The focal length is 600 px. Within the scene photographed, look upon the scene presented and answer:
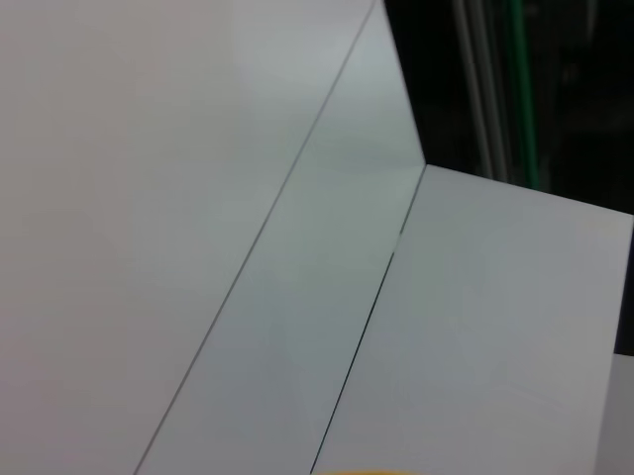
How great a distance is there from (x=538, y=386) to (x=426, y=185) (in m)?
0.395

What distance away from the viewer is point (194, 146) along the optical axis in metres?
0.559

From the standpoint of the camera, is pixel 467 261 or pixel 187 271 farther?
pixel 467 261

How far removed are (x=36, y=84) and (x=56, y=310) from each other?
6.46 inches

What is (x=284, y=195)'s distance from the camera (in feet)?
2.340

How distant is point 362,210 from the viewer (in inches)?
36.34

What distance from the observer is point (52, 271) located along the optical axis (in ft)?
1.465

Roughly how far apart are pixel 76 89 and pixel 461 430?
743 mm

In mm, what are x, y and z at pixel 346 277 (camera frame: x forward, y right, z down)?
(901, 54, 56)

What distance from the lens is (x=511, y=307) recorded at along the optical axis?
1.022 meters

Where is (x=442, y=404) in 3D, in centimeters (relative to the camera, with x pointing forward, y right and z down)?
(93.8, 20.4, 25.5)

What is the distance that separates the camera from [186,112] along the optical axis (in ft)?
1.779

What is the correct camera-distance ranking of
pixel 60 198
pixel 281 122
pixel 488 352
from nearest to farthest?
pixel 60 198 → pixel 281 122 → pixel 488 352

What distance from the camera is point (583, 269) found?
106.5 cm

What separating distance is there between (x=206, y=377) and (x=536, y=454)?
1.836 feet

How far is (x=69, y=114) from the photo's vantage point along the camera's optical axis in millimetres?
437

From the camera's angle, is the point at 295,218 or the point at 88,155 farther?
the point at 295,218

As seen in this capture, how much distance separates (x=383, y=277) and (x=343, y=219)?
206 mm

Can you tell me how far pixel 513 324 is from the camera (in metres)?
1.008

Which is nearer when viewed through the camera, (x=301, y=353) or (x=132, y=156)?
(x=132, y=156)

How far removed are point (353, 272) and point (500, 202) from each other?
0.366 metres

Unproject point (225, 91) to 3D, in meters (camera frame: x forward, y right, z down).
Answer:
(0.583, -0.082, -0.143)

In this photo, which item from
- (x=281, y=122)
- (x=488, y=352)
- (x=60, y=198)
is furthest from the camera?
(x=488, y=352)
